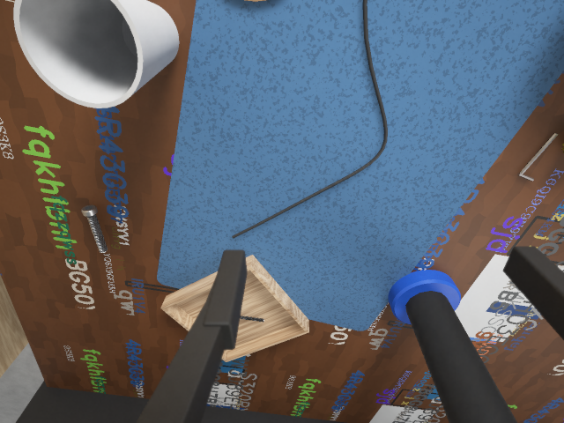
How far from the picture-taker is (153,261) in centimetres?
40.6

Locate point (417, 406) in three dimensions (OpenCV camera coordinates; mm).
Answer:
(263, 379, 594)

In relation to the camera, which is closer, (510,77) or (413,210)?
(510,77)

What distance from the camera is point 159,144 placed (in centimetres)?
31.8

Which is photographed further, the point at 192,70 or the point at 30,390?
the point at 30,390

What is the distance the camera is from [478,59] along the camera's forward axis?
0.27 metres

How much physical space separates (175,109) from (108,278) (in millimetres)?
267

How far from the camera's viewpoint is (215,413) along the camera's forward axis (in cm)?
60.2

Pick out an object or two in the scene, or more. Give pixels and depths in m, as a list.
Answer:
- hex key [535,158]: 0.314 m
- cup [95,46]: 0.231 m
- bolt [95,226]: 0.365 m
- tray [252,307]: 0.446 m

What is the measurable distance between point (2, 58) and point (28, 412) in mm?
600

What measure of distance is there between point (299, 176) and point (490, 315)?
0.36 meters

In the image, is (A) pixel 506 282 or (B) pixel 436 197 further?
(A) pixel 506 282

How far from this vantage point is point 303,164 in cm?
32.6

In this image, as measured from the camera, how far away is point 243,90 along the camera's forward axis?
11.31 inches

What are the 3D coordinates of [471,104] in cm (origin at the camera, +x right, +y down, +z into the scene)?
(17.9, -10.1, 28.9)

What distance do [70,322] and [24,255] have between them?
13.9 centimetres

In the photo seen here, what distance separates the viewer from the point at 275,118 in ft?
0.99

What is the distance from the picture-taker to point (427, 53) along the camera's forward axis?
0.27 metres
